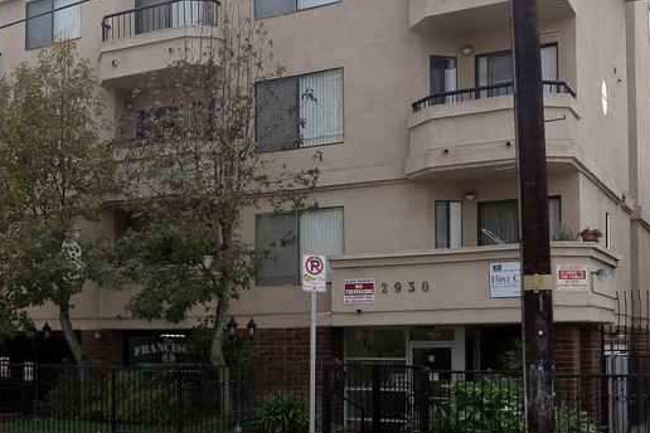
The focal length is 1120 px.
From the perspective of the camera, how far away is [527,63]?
502 inches

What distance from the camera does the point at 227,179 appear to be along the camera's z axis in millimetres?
20477

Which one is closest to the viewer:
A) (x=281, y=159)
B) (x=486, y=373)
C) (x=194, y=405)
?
(x=486, y=373)

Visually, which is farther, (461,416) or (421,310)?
(421,310)

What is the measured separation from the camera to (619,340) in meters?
22.7

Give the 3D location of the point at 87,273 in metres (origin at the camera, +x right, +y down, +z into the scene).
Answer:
(-4.55, 1.12, 21.41)

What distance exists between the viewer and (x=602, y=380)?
54.7 feet

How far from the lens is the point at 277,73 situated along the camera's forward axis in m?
22.8

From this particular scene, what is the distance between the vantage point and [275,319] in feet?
75.0

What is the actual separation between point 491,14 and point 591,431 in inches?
311

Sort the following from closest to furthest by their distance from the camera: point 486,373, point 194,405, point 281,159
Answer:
1. point 486,373
2. point 194,405
3. point 281,159

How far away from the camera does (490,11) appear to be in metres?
20.8

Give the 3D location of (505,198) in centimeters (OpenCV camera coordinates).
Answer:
(336, -36, 2170)

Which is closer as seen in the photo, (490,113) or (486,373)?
(486,373)

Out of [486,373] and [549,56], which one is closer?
[486,373]

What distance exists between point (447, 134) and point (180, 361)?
7282 mm

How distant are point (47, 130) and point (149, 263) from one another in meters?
3.63

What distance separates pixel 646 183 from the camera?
2943 cm

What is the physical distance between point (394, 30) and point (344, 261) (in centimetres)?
472

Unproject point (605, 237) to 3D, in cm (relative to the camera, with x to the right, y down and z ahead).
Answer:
(551, 38, 2325)

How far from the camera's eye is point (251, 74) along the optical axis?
2305 cm

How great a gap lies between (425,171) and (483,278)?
8.54ft

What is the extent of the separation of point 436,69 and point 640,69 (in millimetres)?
9454
